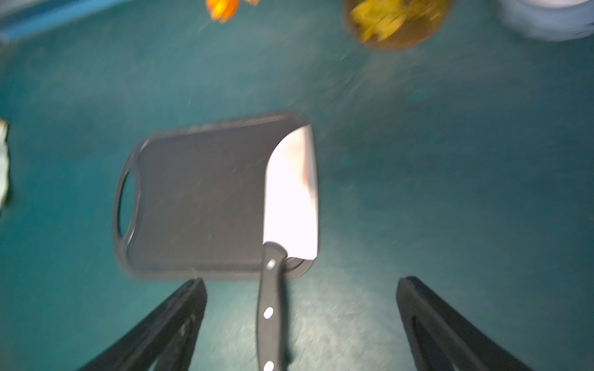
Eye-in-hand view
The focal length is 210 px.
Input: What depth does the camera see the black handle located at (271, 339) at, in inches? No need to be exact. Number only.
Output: 9
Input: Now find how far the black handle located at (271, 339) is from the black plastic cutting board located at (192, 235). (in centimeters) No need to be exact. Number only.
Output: 16
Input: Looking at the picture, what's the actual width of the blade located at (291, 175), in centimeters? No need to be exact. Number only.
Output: 7
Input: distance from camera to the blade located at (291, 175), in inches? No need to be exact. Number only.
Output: 11
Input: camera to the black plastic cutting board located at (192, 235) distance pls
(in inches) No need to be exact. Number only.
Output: 11
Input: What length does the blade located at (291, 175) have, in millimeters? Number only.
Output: 155
